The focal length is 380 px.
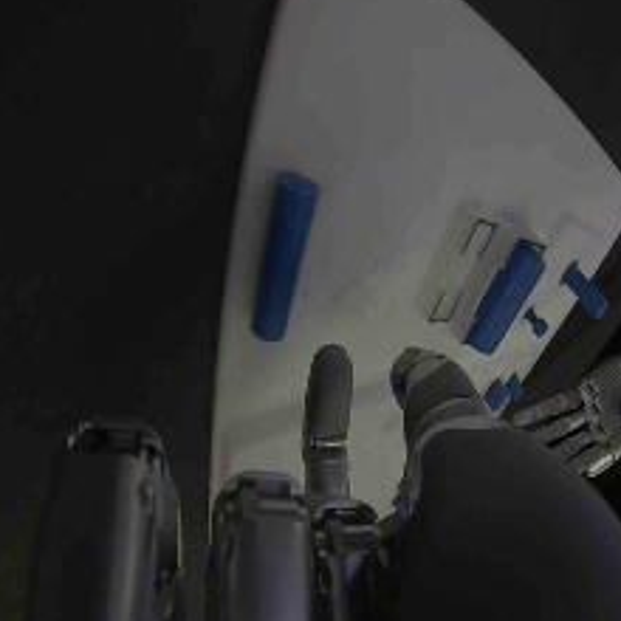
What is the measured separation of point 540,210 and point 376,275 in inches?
4.97

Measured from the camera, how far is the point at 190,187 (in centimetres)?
12.3

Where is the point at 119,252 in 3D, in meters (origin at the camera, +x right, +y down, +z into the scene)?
(-0.062, -0.018, 0.120)

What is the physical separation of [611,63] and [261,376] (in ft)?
0.801

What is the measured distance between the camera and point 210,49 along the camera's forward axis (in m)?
0.104

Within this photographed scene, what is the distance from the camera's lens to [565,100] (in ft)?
0.572

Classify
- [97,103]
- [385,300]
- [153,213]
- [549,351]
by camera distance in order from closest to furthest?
[97,103] < [153,213] < [385,300] < [549,351]

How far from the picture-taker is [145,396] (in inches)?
6.00

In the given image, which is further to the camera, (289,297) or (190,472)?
(190,472)

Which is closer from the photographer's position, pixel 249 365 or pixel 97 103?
pixel 97 103

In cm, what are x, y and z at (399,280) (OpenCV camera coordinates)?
(4.4, -1.3, 19.2)

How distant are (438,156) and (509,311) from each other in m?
0.101

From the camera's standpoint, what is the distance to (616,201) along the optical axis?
26.9 cm

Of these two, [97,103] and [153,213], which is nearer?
[97,103]

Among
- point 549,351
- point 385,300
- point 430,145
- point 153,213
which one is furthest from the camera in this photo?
point 549,351

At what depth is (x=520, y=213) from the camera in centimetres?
21.1

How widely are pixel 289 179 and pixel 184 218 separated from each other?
0.035 m

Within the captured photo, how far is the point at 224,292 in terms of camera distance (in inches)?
5.79

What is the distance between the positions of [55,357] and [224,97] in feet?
0.289

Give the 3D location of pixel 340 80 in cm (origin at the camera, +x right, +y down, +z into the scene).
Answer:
(0.7, -6.2, 12.3)

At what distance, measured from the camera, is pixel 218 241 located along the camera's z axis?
137mm

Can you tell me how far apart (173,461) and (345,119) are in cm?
14.3

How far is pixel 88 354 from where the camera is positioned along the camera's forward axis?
131mm
